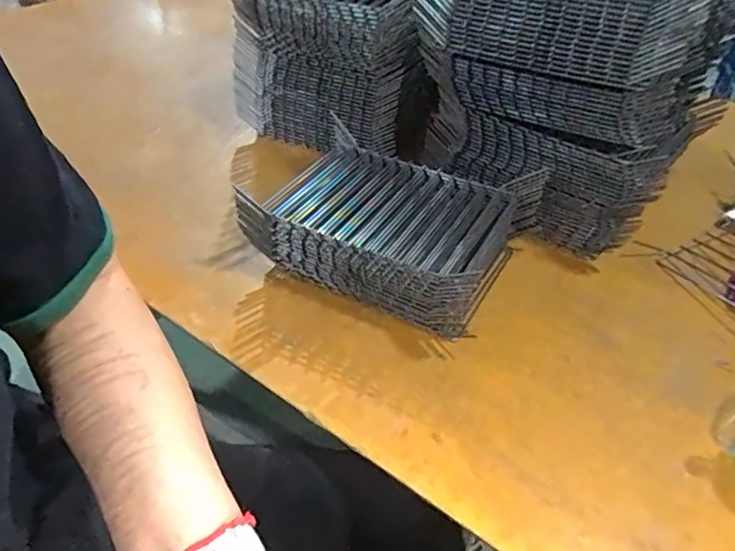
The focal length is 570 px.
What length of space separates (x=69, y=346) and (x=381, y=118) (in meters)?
0.642

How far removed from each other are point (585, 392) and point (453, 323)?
14.7 centimetres

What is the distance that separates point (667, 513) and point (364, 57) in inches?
26.57

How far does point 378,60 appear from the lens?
81.8 cm

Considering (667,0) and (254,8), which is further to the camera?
(254,8)

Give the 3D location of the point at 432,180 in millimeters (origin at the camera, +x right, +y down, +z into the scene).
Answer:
(84, -123, 735)

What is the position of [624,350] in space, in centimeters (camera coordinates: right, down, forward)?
(28.1, 8.2, 62.7)

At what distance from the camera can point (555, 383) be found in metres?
0.579

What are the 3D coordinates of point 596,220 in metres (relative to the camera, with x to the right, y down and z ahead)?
(0.282, -0.068, 0.705)

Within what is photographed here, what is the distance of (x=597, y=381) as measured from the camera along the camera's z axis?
58.5 centimetres

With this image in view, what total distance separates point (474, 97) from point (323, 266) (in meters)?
0.301

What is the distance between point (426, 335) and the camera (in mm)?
621

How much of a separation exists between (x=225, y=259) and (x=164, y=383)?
1.391 feet

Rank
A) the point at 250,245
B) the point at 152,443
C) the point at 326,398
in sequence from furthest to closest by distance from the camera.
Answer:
the point at 250,245 → the point at 326,398 → the point at 152,443

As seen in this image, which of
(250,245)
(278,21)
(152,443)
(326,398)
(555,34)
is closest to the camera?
(152,443)

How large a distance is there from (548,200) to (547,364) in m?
0.236

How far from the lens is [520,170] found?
0.736m

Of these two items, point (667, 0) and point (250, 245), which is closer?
point (667, 0)

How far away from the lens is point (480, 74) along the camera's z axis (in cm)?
70.8

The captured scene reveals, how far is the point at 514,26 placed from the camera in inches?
25.57

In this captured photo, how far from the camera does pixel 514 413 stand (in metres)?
0.551

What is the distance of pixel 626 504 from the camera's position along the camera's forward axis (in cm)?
48.8
